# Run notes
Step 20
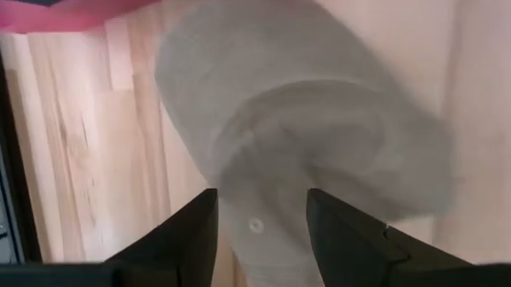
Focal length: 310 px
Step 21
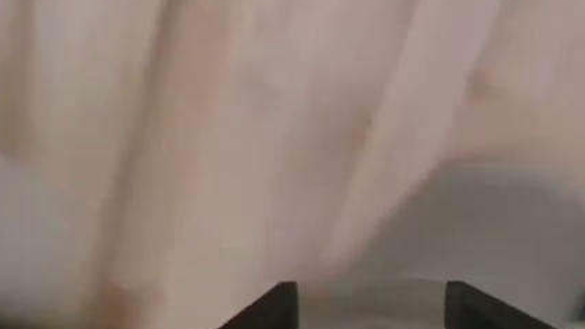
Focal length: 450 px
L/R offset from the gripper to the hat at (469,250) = right by 8 centimeters
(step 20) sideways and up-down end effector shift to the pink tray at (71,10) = left by 13 centimeters and up by 7 centimeters
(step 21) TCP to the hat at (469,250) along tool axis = 19 centimeters
